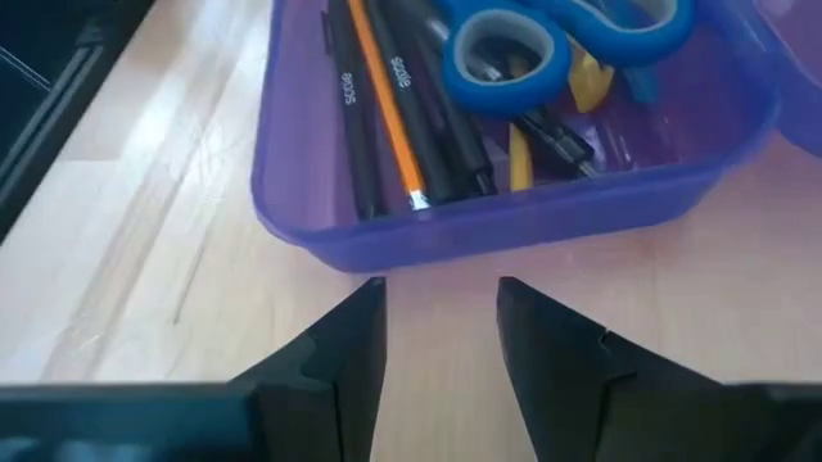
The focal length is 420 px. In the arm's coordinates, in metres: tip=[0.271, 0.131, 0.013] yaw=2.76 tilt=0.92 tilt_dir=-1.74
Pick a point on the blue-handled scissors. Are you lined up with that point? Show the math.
Blue-handled scissors: pixel (564, 31)
Spot straight below the gripper: (463, 323)
Offset right in the image ≈ 0.041 m
Offset up in the image ≈ 0.078 m
Image right, in the arm's axes = (cos(yaw), sin(yaw)) = (cos(2.76), sin(2.76)) = (-0.928, 0.372)
Image up, in the arm's axes = (-sin(yaw), cos(yaw)) = (-0.372, -0.928)
Move = offset right × image right + offset up × image up = 0.041 × (-0.928, 0.372) + 0.078 × (-0.372, -0.928) = (-0.067, -0.057) m
Target = tip + move = (0.271, 0.131) + (-0.067, -0.057) = (0.204, 0.074) m
Distance to move = √((-0.067)² + (-0.057)²) = 0.088 m
Lined up (within 0.02 m)? 0.088 ≥ 0.02, so no
